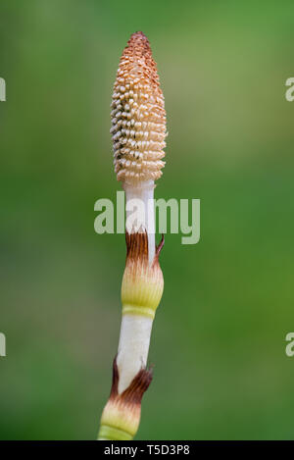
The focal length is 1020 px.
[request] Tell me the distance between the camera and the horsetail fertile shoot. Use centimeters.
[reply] 22.6 cm.
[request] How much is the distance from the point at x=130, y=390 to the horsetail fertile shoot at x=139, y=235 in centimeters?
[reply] Around 3.4 cm, point to point.
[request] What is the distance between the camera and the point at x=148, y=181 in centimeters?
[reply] The depth is 22.4 cm.
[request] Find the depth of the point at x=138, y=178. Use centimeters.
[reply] The point at x=138, y=178 sits about 22.2 cm away.
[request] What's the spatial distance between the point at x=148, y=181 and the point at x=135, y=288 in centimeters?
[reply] Roughly 2.4 cm in a straight line.
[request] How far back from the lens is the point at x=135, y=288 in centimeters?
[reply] About 22.1 cm from the camera.
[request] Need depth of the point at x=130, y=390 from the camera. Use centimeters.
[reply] Close to 21.9 cm.
